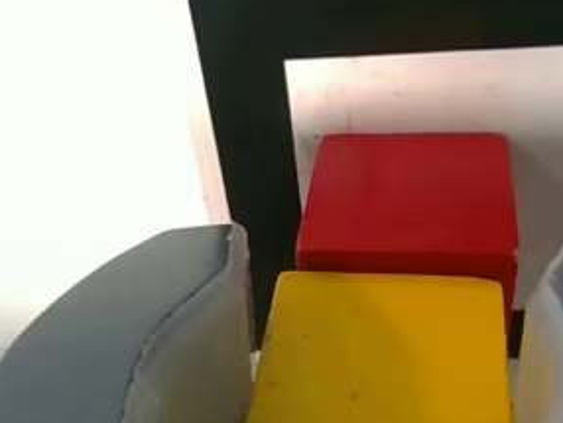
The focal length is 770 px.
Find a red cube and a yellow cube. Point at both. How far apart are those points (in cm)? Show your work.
Red cube: at (418, 203), depth ~ 14.6 cm
Yellow cube: at (378, 422), depth ~ 11.3 cm
Gap in the image plane ~ 3.9 cm
Depth gap = 14.6 - 11.3 = 3.3 cm
Straight-line distance = sqrt(gap in the image plane**2 + depth gap**2) = sqrt(3.9**2 + 3.3**2) = 5.1 cm
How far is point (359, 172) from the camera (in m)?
0.16
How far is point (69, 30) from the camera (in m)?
0.16
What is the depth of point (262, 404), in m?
0.12
